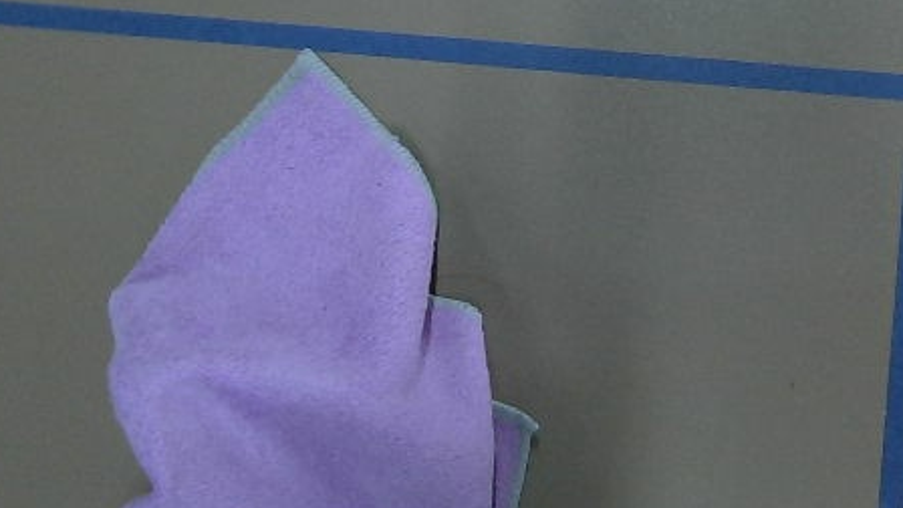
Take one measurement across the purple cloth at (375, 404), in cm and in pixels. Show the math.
Physical size ≈ 15.1 cm
Opposite edges: (109, 375), (534, 422)
Size in the image = √((534 - 109)² + (422 - 375)²) = 428 px
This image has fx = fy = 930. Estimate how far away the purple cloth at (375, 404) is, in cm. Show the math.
Distance from the camera = focal length × physical size / size in the image = 930 × 15.1 / 428 = 32.8 cm
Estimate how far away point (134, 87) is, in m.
0.379
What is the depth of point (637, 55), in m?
0.367
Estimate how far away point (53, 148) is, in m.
0.379
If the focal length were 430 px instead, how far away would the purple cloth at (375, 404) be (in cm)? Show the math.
Distance from the camera = focal length × physical size / size in the image = 430 × 15.1 / 428 = 15.2 cm
